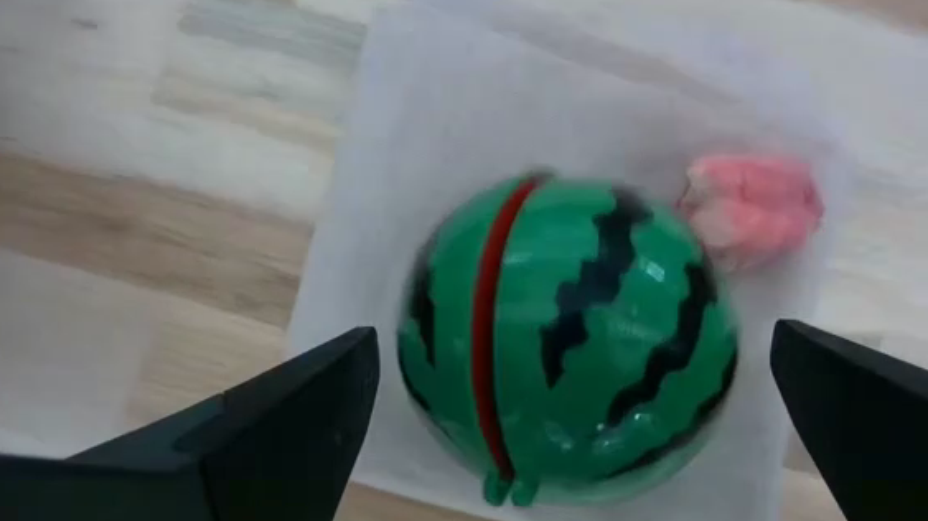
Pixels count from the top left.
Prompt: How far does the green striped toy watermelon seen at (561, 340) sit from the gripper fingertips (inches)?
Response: It's 1.1 in.

